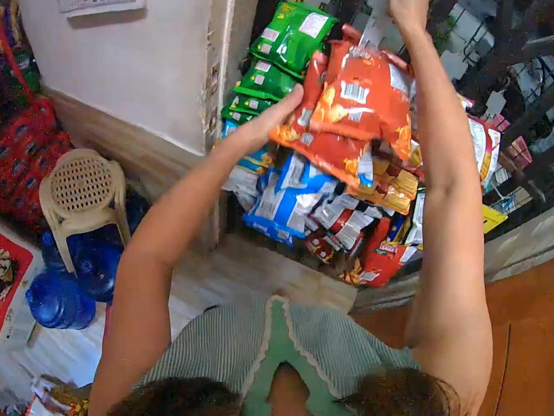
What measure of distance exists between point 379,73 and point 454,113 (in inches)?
4.52

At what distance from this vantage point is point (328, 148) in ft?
1.110

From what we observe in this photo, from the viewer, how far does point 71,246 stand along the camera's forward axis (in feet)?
2.360

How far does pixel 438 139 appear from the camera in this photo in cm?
25.0

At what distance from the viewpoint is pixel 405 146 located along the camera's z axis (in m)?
0.305

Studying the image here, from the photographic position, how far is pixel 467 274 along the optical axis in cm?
19.4

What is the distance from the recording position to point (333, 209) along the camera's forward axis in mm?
635

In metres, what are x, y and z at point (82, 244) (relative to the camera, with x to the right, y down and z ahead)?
(-0.710, 0.135, 0.753)

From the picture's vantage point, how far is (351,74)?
0.291 metres

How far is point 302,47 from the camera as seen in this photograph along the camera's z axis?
365 mm

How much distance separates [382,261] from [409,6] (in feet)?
2.000

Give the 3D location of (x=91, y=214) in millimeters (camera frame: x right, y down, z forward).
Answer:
(-614, 20, 705)

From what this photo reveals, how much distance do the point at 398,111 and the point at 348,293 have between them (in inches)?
52.09

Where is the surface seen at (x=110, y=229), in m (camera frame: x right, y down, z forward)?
(-0.613, 0.080, 0.816)

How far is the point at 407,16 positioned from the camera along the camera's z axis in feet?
0.781
